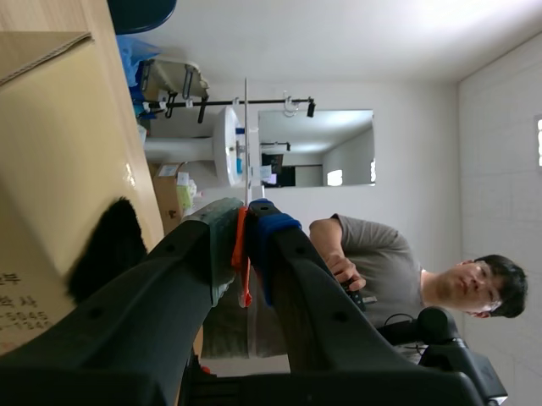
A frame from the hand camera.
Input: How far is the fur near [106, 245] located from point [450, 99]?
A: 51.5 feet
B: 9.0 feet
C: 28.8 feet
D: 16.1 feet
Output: B
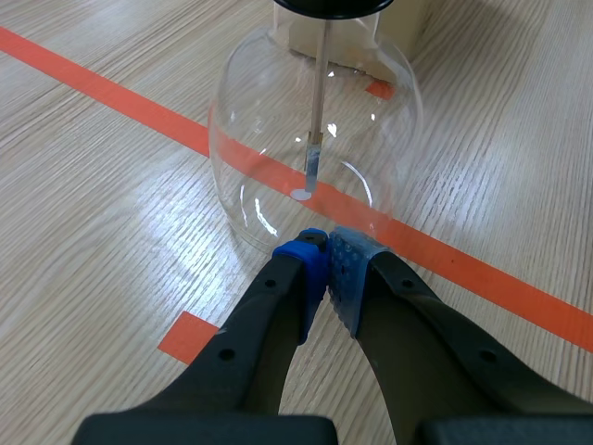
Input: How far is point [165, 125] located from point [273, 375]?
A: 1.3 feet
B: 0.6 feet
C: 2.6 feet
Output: B
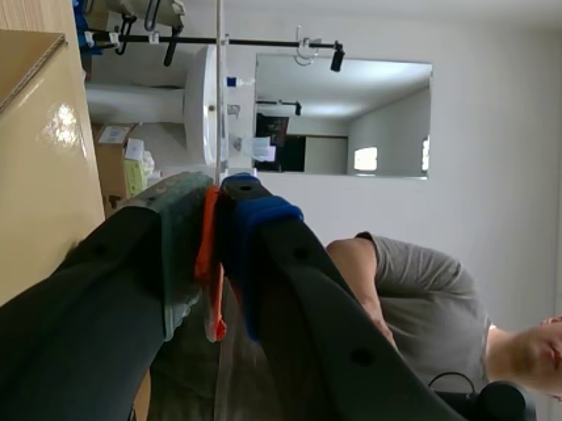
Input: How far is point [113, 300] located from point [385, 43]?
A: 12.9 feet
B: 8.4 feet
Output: B
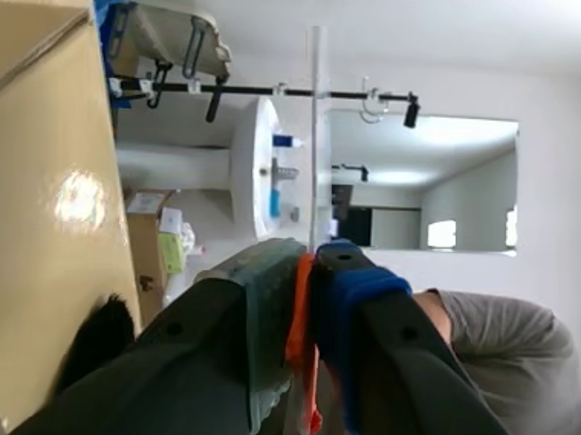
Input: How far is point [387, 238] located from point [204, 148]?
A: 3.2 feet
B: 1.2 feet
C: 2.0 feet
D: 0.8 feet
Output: A
